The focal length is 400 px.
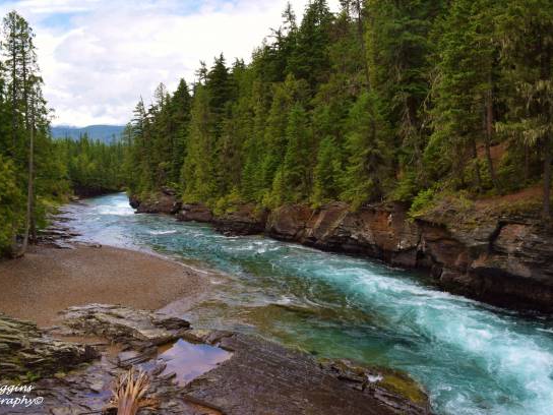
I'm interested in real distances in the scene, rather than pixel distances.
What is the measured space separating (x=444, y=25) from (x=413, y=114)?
10.0 metres

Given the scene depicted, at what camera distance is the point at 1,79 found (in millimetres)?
28055

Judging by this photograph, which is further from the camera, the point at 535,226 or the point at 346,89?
the point at 346,89

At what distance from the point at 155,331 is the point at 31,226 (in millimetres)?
24072

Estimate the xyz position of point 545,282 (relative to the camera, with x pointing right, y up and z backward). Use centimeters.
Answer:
(1293, -360, -1970)

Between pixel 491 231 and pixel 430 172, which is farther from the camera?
pixel 430 172

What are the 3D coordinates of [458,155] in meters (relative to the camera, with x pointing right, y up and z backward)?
(11.71, 3.36, -26.15)

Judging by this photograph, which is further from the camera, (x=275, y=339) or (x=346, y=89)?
(x=346, y=89)

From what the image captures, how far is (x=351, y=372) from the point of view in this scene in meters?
13.9

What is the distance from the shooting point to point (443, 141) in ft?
86.2

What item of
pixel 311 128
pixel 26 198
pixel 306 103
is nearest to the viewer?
pixel 26 198

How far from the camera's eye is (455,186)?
1061 inches

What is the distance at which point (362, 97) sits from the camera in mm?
34260

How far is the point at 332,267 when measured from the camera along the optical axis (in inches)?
1226

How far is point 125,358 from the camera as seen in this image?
13.8 m

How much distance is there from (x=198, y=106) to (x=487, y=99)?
50.5m

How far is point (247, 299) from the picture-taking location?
22902 millimetres

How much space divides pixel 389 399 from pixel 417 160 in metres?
23.0

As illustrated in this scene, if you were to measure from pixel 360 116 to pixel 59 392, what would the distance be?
28.7 metres

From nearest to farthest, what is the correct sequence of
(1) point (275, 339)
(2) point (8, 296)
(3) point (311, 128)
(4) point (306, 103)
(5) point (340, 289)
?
(1) point (275, 339) < (2) point (8, 296) < (5) point (340, 289) < (3) point (311, 128) < (4) point (306, 103)

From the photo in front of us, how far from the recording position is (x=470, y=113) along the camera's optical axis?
23703 millimetres

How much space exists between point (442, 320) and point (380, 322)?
301cm

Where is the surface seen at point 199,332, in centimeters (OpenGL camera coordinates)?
(-311, -504, -1619)
